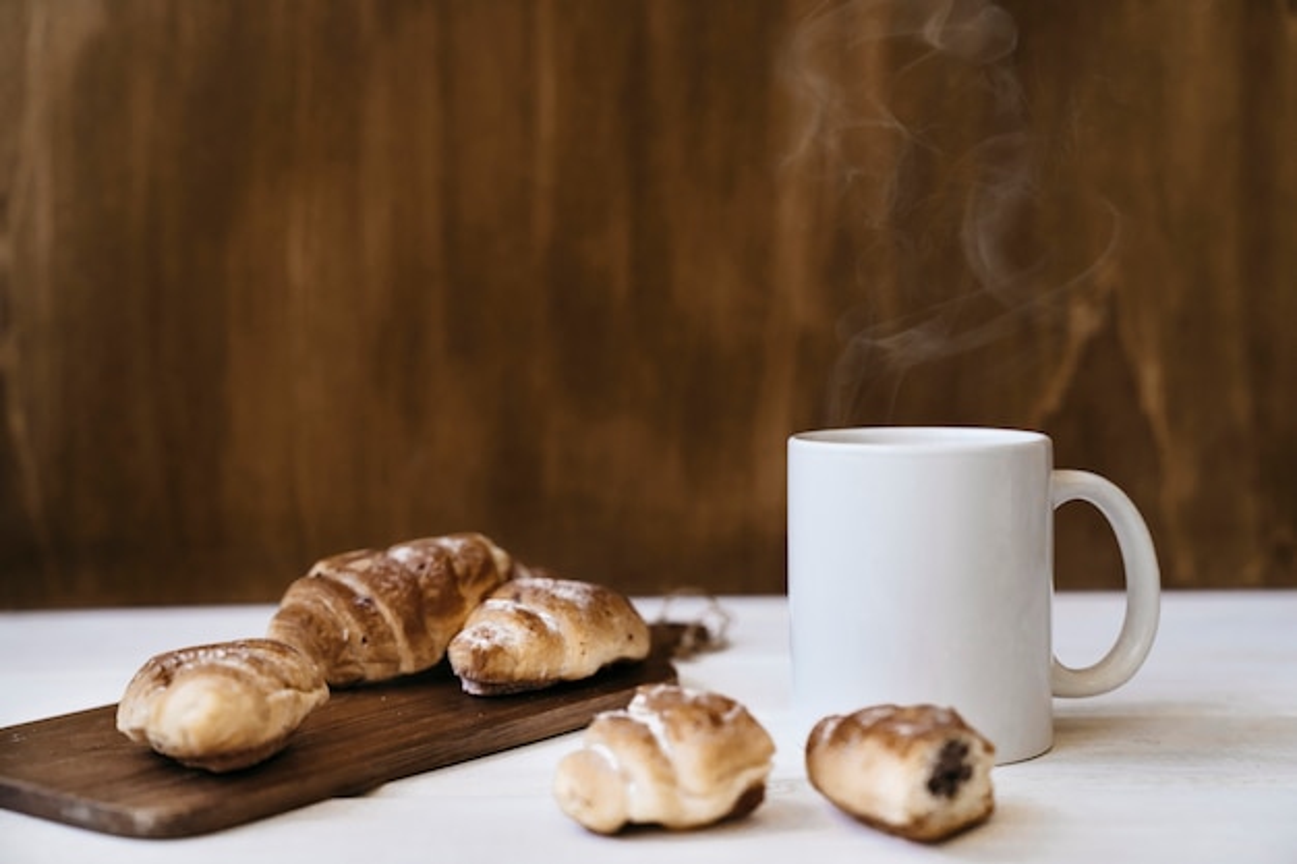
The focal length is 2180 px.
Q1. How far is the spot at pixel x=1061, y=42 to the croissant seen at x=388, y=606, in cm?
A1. About 41.2cm

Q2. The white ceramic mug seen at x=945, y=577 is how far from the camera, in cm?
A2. About 66.8cm

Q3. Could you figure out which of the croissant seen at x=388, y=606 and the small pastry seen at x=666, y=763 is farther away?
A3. The croissant

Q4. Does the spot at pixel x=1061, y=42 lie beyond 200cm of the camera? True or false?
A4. False

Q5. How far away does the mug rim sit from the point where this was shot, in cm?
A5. About 73.8cm

